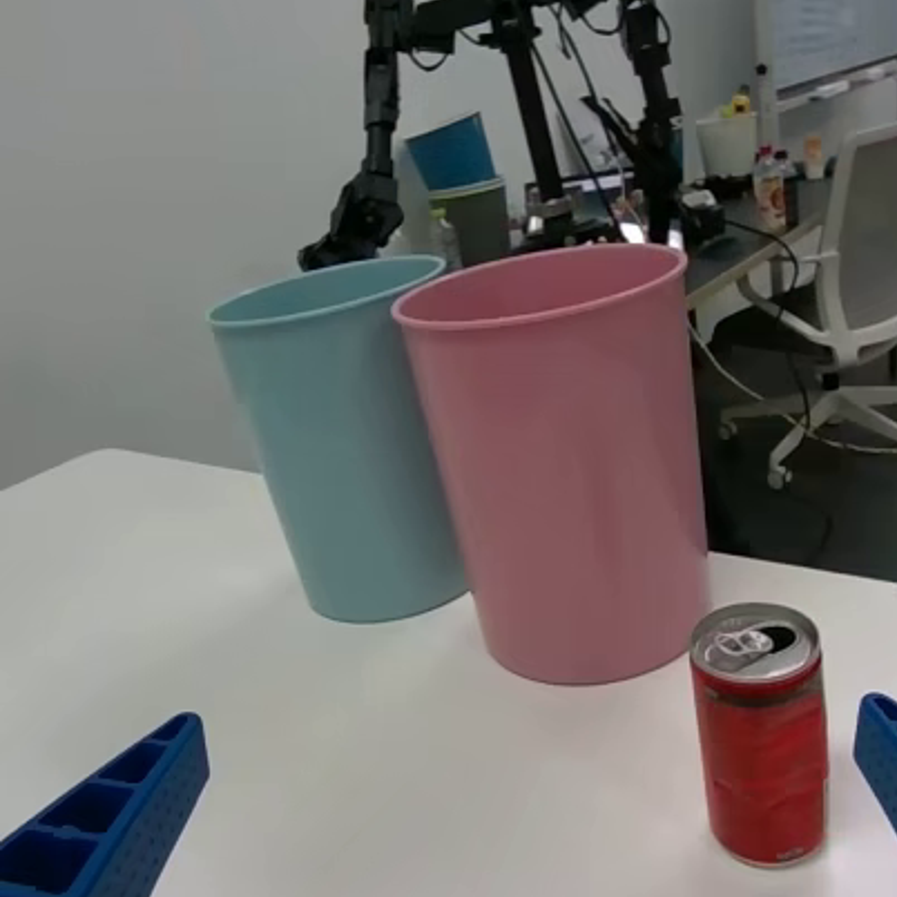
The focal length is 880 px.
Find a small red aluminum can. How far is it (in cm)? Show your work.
Position in the image: (762, 737)
Endpoints: (752, 602), (770, 867)
Apparent size = sqrt((770 - 752)**2 + (867 - 602)**2) = 266 px
Physical size ~ 11.2 cm
Depth = focal length * physical size / apparent size = 880 * 11.2 / 266 = 37.1 cm
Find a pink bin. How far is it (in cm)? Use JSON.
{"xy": [570, 456], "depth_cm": 44.5}
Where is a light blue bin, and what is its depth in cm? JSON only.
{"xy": [340, 433], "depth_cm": 55.0}
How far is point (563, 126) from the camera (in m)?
2.63
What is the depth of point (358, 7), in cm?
200.6
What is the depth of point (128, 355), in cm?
166.4
